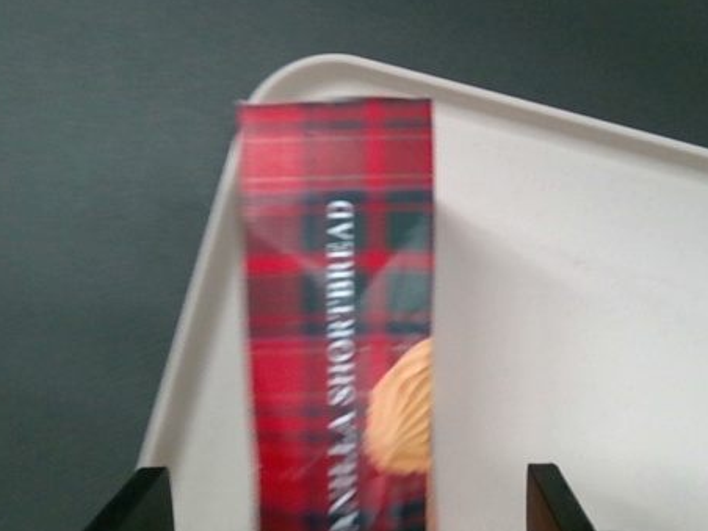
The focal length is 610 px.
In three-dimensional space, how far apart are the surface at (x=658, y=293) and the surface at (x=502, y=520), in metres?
They're about 0.100 metres apart.

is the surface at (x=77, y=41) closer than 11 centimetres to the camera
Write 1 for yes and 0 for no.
0

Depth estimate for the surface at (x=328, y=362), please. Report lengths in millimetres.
Maybe 142 millimetres.

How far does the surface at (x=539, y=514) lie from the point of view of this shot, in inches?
Close to 5.1 inches.

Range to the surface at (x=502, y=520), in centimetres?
Its depth is about 21.3 centimetres.

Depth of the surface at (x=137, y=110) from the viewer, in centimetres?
I'd say 23.5 centimetres.

